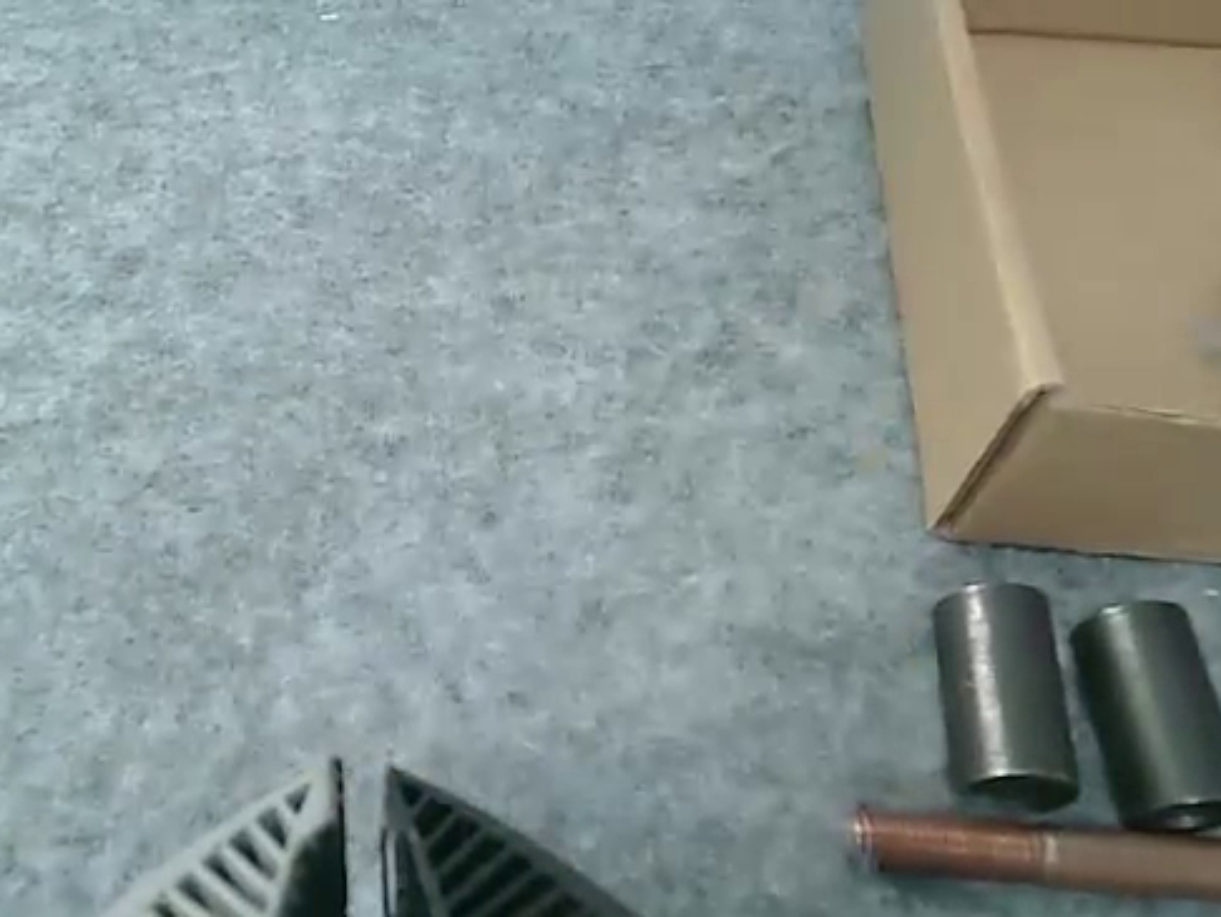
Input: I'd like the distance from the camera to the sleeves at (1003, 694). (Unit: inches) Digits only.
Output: 6.8
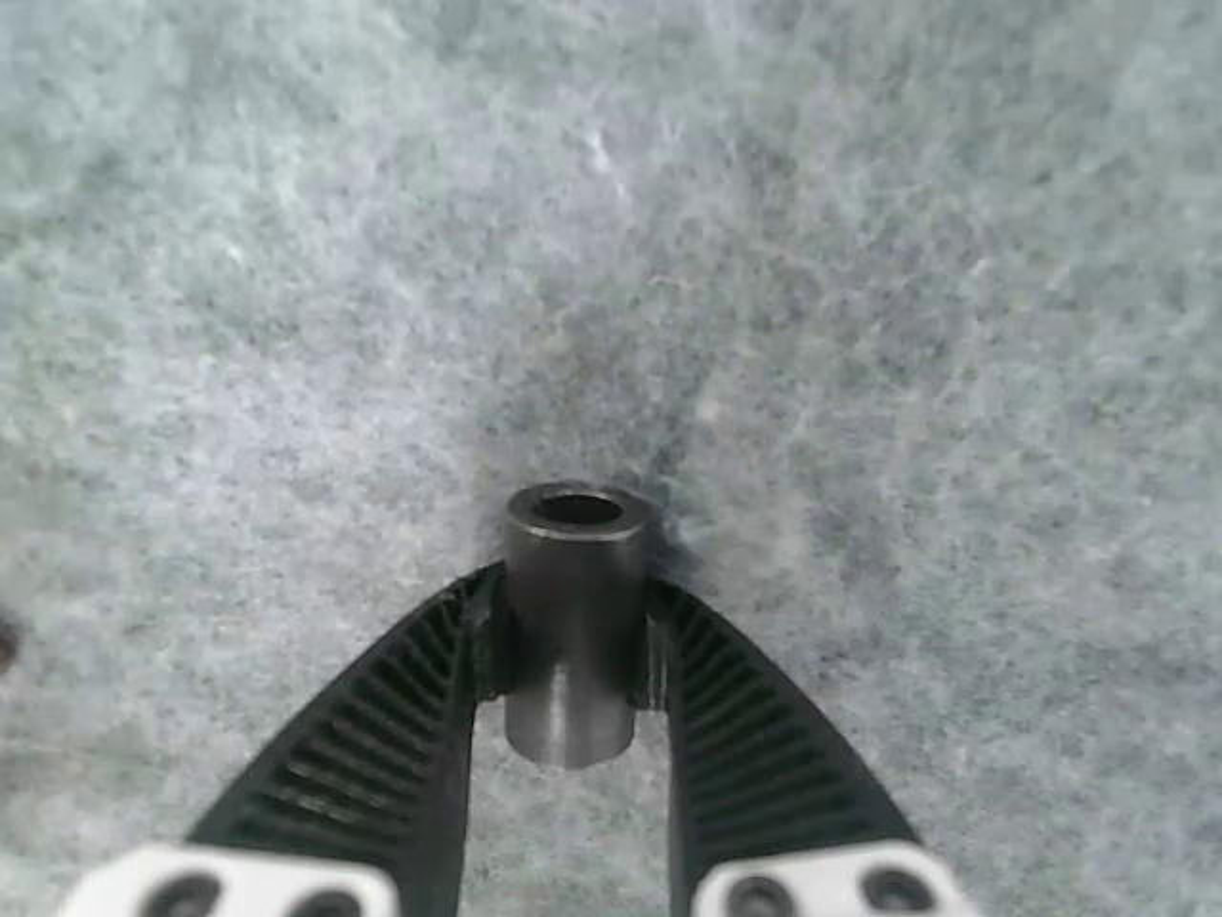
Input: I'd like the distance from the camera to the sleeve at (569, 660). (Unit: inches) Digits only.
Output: 4.4
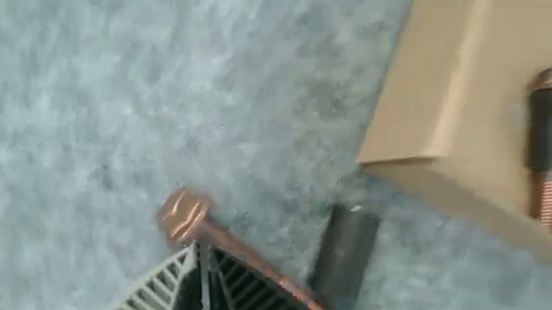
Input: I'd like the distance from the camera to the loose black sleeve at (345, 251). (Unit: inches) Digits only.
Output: 6.0
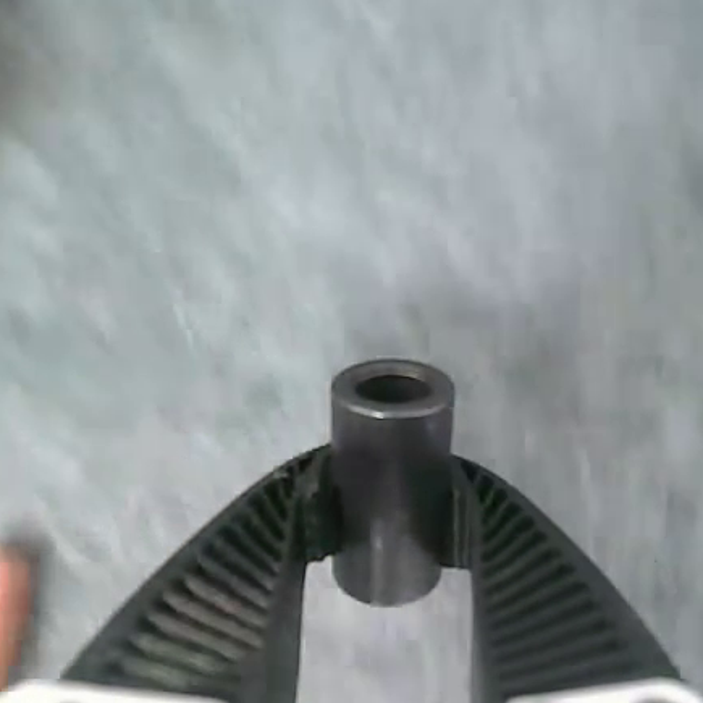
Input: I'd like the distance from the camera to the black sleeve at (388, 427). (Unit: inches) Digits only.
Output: 4.2
